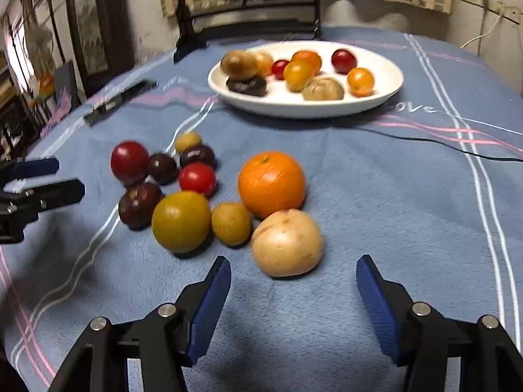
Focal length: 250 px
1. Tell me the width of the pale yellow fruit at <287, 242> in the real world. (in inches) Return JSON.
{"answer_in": 1.5}
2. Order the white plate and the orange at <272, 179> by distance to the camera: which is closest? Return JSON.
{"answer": "orange"}
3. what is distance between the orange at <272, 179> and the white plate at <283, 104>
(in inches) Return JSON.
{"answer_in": 3.8}
